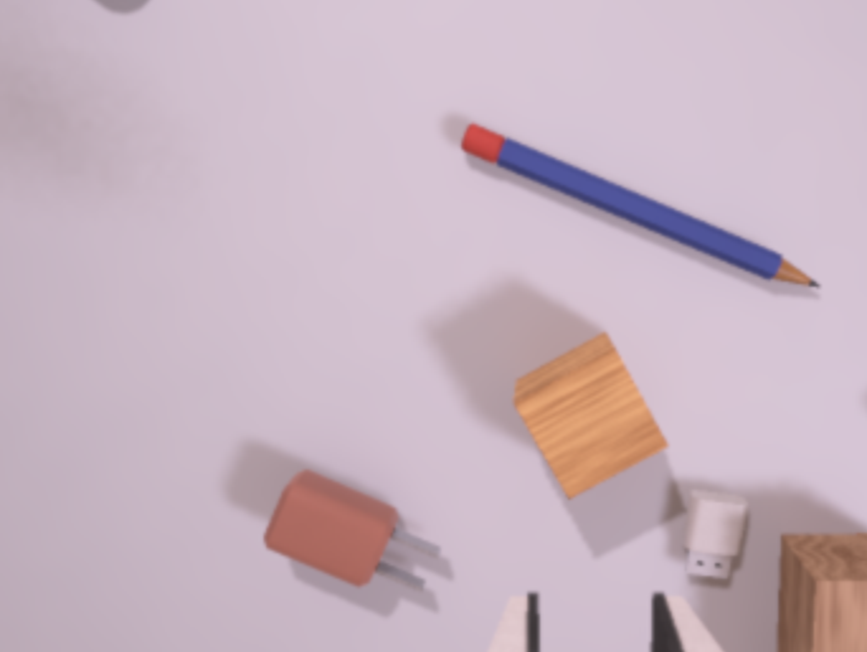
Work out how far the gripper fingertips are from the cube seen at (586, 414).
106 mm.
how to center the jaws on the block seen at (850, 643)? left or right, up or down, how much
85 mm to the right; 61 mm down.
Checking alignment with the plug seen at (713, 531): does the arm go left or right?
Right.
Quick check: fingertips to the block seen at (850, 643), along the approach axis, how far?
104 mm.
